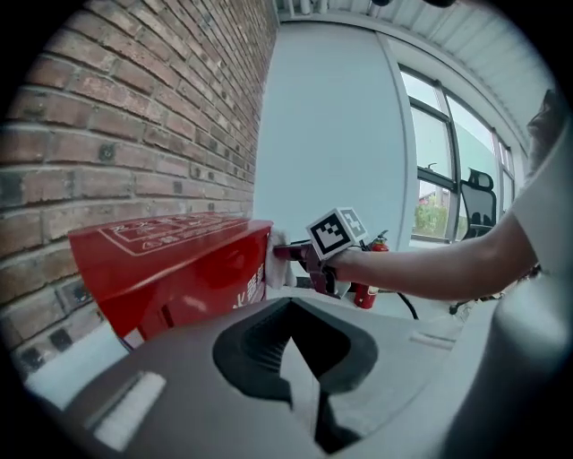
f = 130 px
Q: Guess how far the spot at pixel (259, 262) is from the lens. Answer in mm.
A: 286 mm
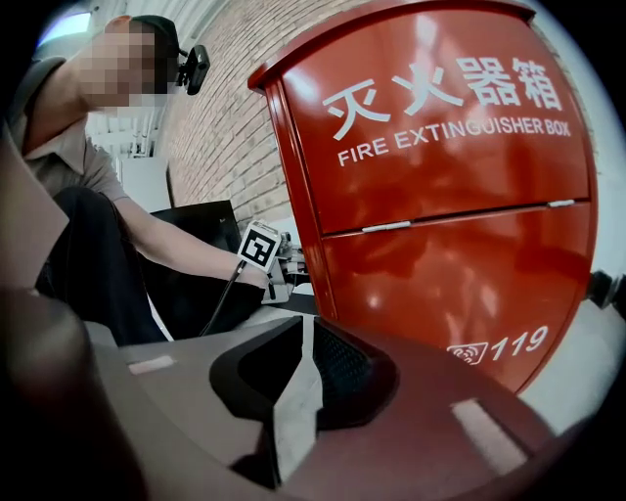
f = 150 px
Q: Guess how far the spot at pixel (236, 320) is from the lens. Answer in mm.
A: 523 mm
